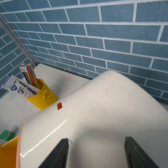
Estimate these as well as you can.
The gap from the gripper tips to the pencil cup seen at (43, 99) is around 0.360 metres.
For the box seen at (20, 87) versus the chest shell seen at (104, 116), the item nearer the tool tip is the chest shell.
